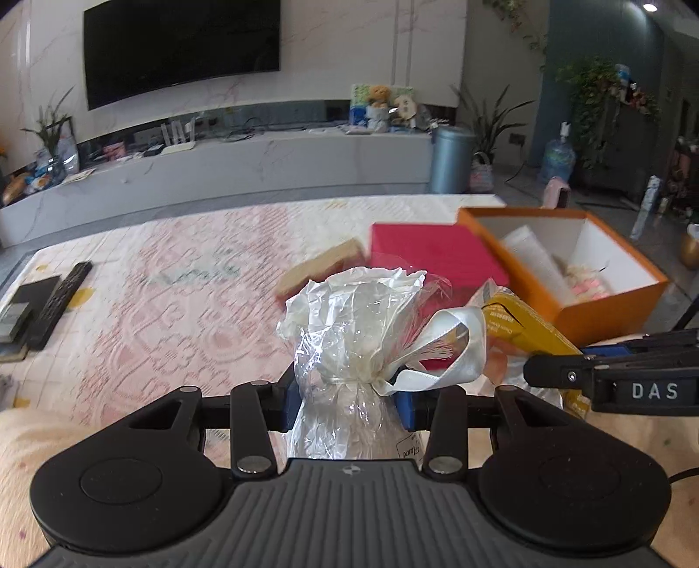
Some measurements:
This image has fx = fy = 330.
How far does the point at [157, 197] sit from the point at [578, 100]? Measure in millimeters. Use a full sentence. The segment joining the point at [578, 100] and the point at [157, 197] has a length of 3098 millimeters.
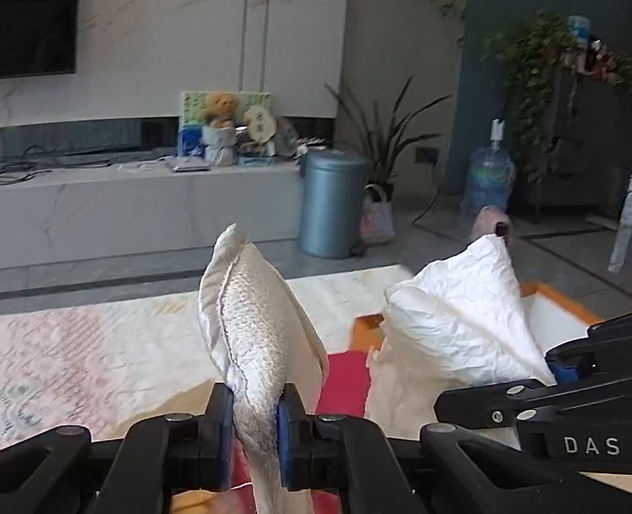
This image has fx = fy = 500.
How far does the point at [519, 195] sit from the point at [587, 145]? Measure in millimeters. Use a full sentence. The segment joining the point at [587, 145] and the point at [519, 195] has a length of 605 millimeters.
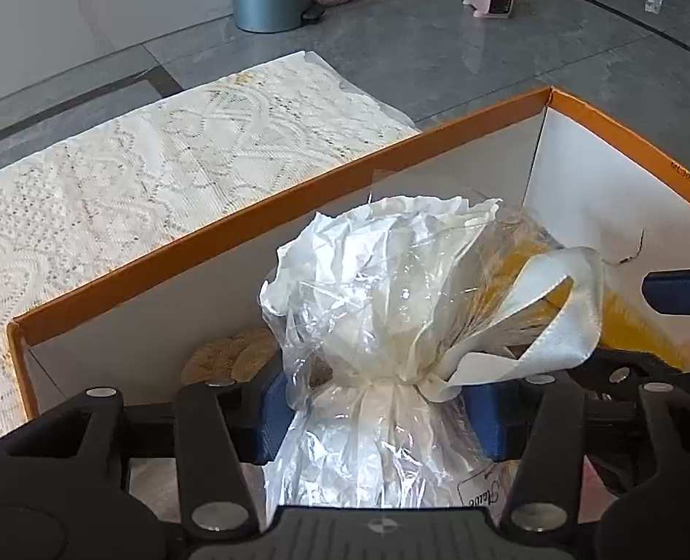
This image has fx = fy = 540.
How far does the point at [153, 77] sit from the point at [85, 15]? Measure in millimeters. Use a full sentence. The segment joining the point at [85, 15] and the point at [153, 77] has a length of 308 millimeters.
